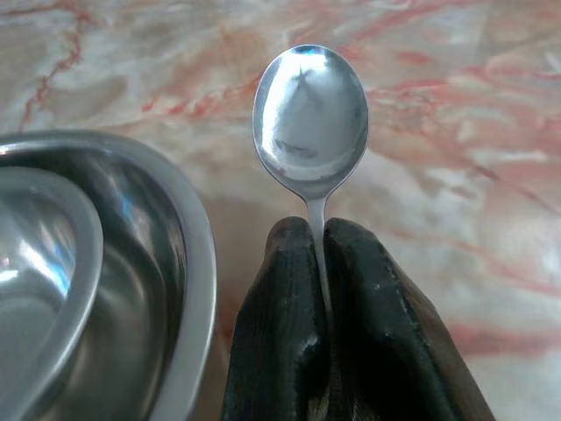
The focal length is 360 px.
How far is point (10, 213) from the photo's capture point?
5.34 inches

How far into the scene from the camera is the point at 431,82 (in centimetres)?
23.5

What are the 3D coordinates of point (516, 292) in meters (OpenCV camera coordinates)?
(0.089, 0.033, 0.129)

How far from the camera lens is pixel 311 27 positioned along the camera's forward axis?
316mm

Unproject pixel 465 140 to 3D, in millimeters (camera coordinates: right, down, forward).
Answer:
(103, -34, 190)

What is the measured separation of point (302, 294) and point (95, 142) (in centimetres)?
11.7

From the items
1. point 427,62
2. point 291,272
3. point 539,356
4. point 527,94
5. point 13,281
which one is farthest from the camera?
point 427,62

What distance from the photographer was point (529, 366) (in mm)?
112

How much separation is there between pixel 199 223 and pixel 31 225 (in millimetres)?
74

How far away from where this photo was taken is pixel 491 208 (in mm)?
157

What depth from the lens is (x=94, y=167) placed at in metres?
0.135

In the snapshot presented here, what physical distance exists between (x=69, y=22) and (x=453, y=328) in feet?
1.562

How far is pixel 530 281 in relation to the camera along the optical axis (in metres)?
0.132

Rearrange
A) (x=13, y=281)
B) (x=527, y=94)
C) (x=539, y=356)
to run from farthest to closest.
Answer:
1. (x=527, y=94)
2. (x=13, y=281)
3. (x=539, y=356)

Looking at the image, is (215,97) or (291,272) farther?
(215,97)

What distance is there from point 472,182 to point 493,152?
2.9 centimetres

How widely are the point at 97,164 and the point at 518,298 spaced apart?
0.544 feet

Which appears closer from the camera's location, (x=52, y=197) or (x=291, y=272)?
(x=291, y=272)

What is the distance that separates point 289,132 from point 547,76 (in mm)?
206

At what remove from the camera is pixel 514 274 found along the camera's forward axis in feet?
0.440

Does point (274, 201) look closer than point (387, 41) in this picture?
Yes

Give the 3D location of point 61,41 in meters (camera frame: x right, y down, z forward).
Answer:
(-0.220, -0.163, 0.357)

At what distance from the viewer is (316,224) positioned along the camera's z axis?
0.357ft
